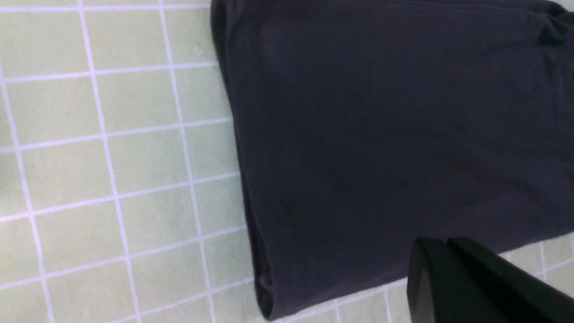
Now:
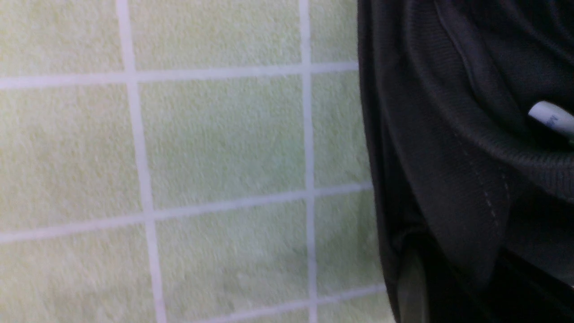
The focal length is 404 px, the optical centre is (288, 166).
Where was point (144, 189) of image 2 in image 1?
[207, 278]
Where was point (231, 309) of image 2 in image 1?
out of view
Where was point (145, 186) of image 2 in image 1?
[208, 277]
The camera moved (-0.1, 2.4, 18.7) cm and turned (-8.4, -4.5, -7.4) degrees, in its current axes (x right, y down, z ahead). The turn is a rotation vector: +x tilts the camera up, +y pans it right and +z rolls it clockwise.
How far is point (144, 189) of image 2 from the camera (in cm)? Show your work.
In image 1: (207, 278)
Lens distortion: small
With the camera's turn undone = (207, 278) rotated by (8.4, 4.5, 7.4) degrees = (232, 207)
Disparity in x = 232 - 144 = 88 px
Pixels from centre = 232 - 288 = -56 px
Depth = (focal length * move right - pixels from centre * move ahead) / disparity = (404 * (-0.1) - (-56) * 18.7) / 88 = (-40.4 - (-1047.2)) / 88 = 1006.8 / 88 = 11.4 cm
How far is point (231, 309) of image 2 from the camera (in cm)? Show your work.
In image 1: out of view, so can't triangulate
Depth ~ 12.7 cm
